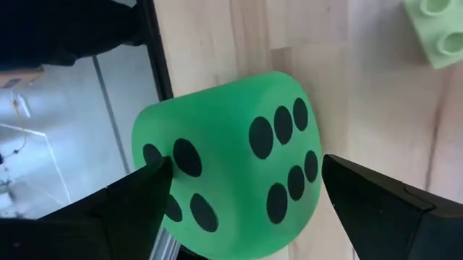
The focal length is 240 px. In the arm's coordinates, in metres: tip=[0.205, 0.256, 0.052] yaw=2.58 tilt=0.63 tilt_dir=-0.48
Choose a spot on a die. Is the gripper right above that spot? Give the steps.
Die: at (231, 144)
Where the gripper would land: (253, 169)
Gap right in the picture ≈ -0.001 m
Gap up in the picture ≈ 0.019 m
Picture right, in the arm's axes = (cos(yaw), sin(yaw)) = (cos(2.58), sin(2.58)) = (-0.846, 0.533)
Picture up, in the arm's axes = (-sin(yaw), cos(yaw)) = (-0.533, -0.846)
Move = gap right × picture right + gap up × picture up = -0.001 × (-0.846, 0.533) + 0.019 × (-0.533, -0.846) = (-0.009, -0.017) m
Goal = tip + move = (0.205, 0.256) + (-0.009, -0.017) = (0.196, 0.239) m
Distance to move = √((-0.009)² + (-0.017)²) = 0.019 m
Lined up (within 0.02 m)? 0.019 < 0.02, so yes
